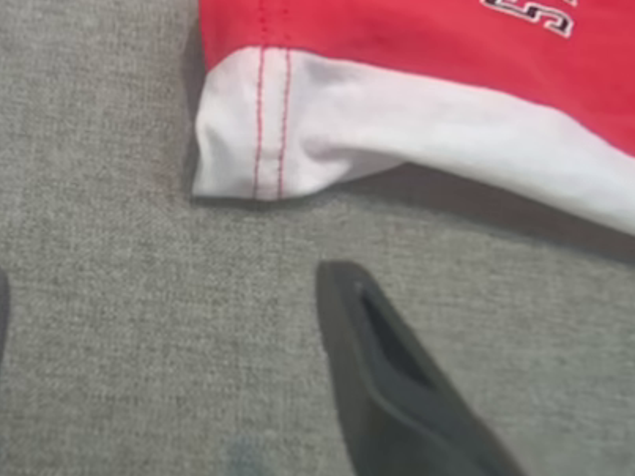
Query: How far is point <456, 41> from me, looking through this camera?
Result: 16.7 cm
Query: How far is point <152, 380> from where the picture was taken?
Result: 13.2 cm
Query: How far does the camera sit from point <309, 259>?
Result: 15.3 cm
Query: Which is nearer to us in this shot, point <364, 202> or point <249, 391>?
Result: point <249, 391>
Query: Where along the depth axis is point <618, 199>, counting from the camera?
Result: 16.6 cm
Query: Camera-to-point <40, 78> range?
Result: 15.6 cm
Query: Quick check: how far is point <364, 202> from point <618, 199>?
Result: 5.0 cm
